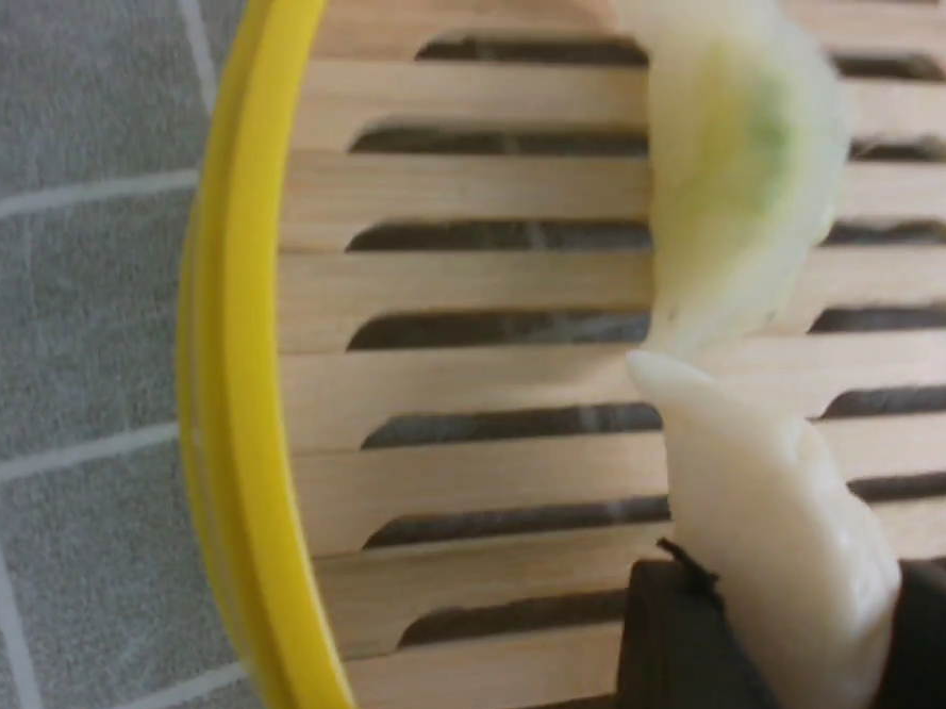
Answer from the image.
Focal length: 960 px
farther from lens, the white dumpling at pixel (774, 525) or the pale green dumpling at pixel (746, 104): The pale green dumpling.
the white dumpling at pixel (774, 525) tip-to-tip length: 1.8 inches.
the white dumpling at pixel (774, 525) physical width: 0.7 inches.
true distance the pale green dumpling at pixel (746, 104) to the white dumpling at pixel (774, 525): 2.4 inches.
